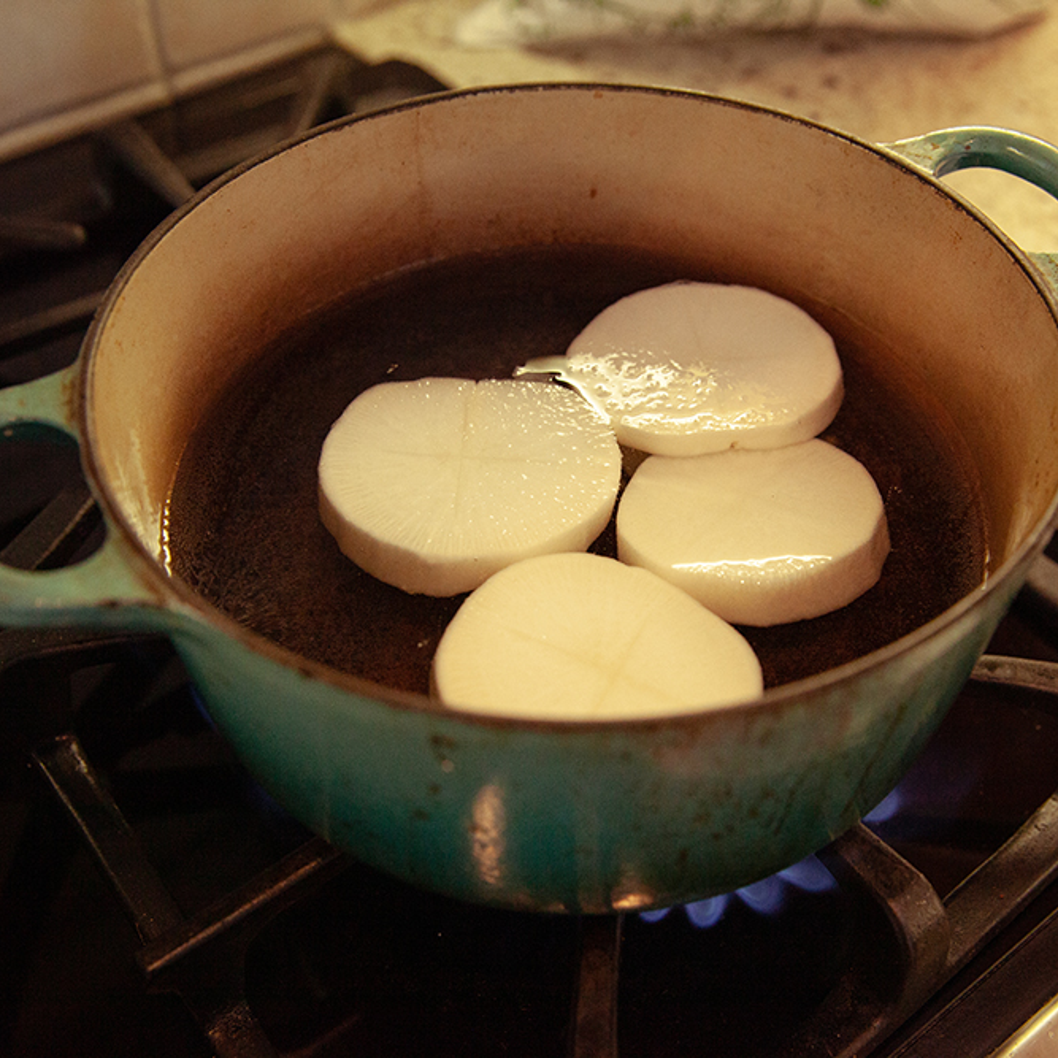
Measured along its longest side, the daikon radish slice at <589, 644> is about 8.7cm.
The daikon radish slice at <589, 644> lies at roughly 40.9cm from the camera.
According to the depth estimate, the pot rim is 30.4cm from the camera.
